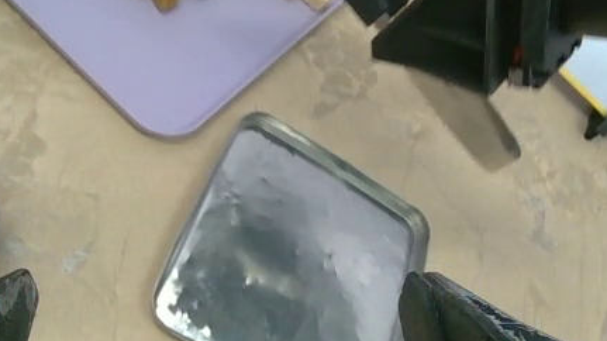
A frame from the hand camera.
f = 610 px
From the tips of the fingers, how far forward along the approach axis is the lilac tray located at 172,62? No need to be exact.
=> Approx. 12 in.
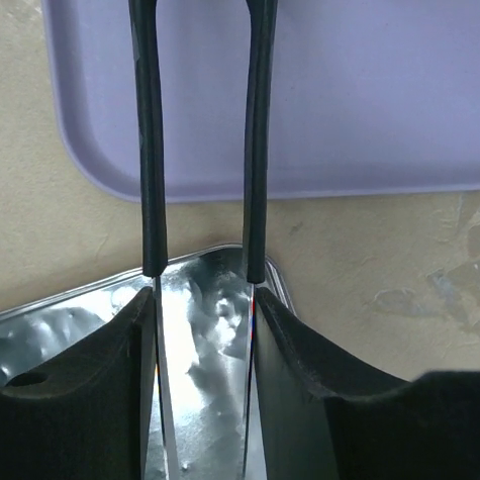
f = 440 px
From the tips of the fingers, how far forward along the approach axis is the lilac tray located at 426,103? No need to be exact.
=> Approx. 3 in.
